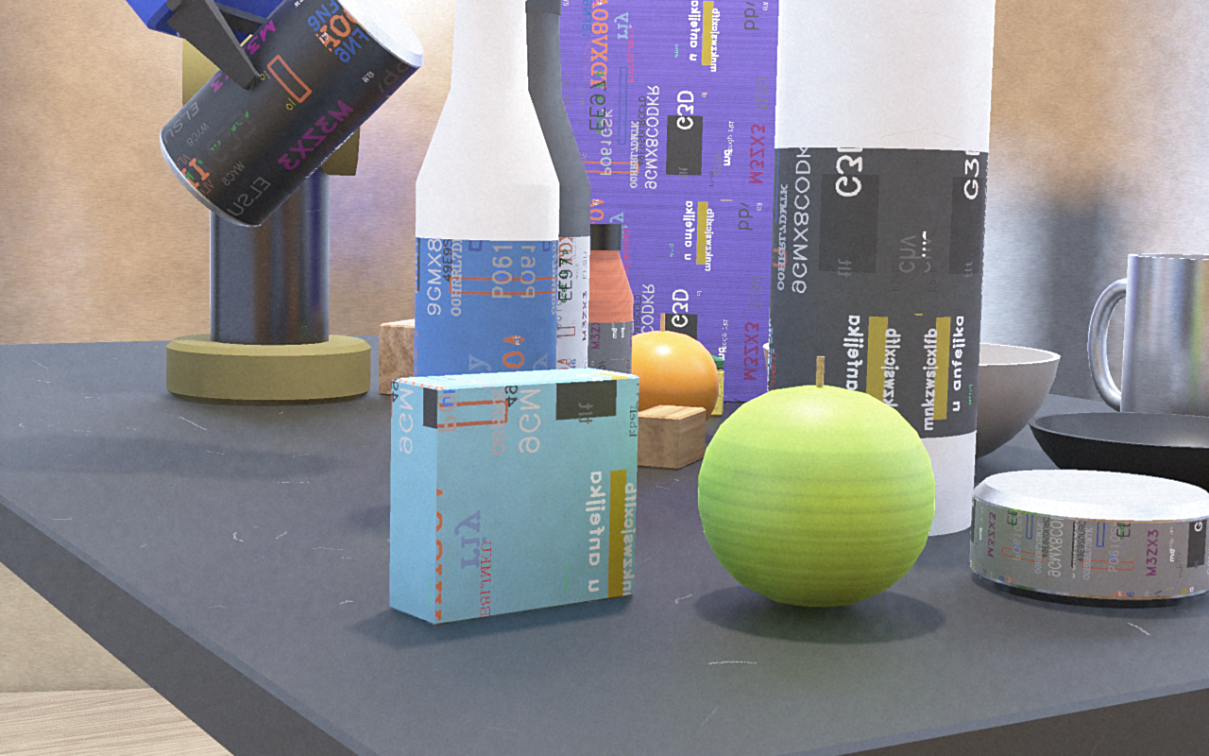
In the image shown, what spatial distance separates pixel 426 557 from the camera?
0.561 meters

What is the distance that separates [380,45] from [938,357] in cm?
29.9

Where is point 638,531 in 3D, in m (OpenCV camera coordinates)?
(0.014, 0.062, 0.721)

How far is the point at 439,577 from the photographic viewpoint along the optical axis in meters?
0.558

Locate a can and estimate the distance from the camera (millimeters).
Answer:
[1091,538], 599 millimeters

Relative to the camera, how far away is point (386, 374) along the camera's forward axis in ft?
3.812

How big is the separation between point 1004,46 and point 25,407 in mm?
2737

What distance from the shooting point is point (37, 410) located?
3.451 feet

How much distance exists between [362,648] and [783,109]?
314 mm

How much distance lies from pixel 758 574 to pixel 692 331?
59.3 centimetres

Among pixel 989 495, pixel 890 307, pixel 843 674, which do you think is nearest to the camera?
pixel 843 674

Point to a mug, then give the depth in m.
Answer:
(1157, 336), 0.908 m

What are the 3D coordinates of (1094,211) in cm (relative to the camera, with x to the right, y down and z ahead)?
(96.9, -33.0, 354.5)

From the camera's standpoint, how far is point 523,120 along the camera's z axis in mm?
736

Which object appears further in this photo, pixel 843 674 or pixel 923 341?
pixel 923 341

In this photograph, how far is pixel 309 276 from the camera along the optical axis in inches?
44.39

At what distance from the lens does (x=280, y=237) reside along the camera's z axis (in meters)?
1.113

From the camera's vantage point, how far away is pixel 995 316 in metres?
3.529

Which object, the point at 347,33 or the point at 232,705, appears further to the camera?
the point at 347,33
